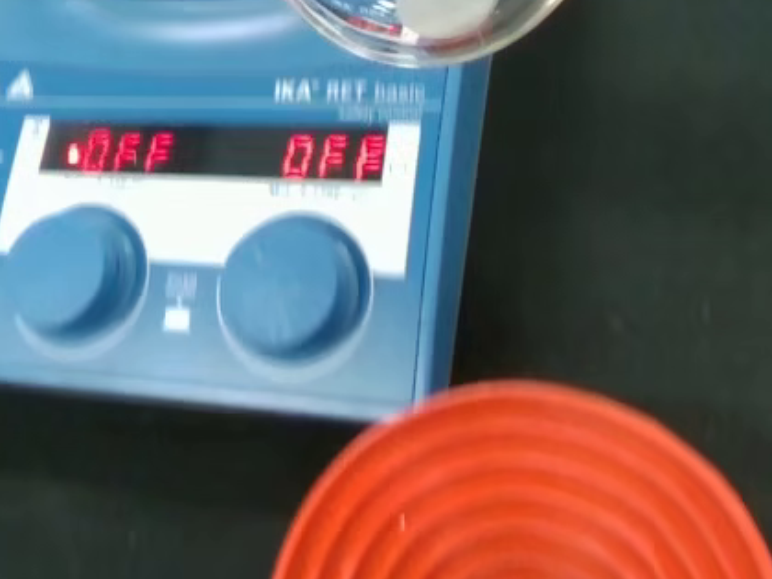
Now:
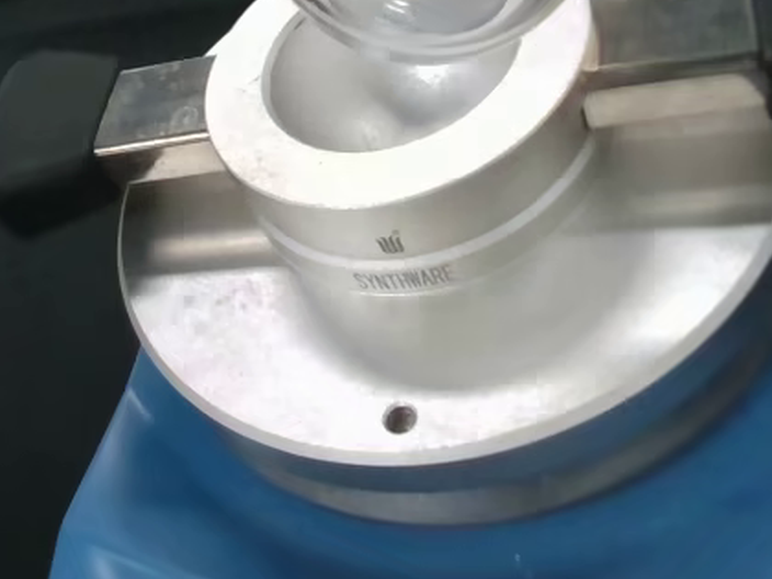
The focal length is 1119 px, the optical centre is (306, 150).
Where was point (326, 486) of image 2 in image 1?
out of view
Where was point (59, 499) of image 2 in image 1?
out of view
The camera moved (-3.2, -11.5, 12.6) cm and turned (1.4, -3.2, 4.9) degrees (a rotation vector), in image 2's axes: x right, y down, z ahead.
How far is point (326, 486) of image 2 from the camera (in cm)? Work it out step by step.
In image 1: out of view, so can't triangulate
Depth by eye ≈ 20.9 cm
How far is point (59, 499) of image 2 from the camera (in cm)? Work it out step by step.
In image 1: out of view, so can't triangulate
Depth by eye ≈ 31.6 cm
